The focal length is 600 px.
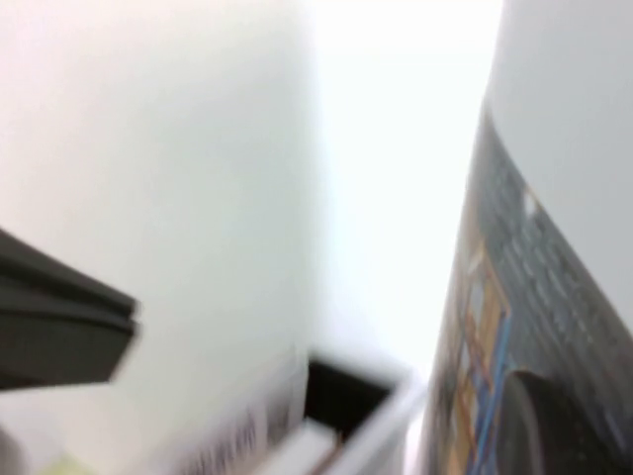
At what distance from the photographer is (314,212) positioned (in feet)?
1.54

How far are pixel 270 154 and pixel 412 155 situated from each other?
12.1 cm

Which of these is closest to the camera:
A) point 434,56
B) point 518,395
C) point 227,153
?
point 518,395

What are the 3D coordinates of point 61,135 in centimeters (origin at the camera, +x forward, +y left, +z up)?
(48.7, 19.9, 8.9)

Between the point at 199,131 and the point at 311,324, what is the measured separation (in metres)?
0.18

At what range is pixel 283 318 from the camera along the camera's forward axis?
0.51 meters

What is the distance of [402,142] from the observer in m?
0.39

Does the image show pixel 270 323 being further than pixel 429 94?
Yes

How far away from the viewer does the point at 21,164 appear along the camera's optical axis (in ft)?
1.66

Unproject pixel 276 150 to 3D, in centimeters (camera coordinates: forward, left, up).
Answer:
(45.4, 2.4, 7.1)

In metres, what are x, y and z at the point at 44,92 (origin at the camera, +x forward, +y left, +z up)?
(0.477, 0.209, 0.121)

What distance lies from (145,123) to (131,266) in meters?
0.13

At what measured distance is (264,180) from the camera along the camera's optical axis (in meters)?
0.47

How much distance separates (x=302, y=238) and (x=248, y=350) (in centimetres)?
11.9

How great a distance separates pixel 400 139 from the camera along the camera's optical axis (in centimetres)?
38.8

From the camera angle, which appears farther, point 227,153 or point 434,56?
point 227,153

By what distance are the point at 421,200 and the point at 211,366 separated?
0.26 m

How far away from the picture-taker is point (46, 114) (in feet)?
1.59

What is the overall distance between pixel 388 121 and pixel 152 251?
0.776ft

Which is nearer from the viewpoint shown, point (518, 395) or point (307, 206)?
point (518, 395)

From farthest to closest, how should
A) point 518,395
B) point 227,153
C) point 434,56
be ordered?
point 227,153
point 434,56
point 518,395

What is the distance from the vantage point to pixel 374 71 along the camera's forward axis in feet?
1.26

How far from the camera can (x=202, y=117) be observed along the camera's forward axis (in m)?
0.46
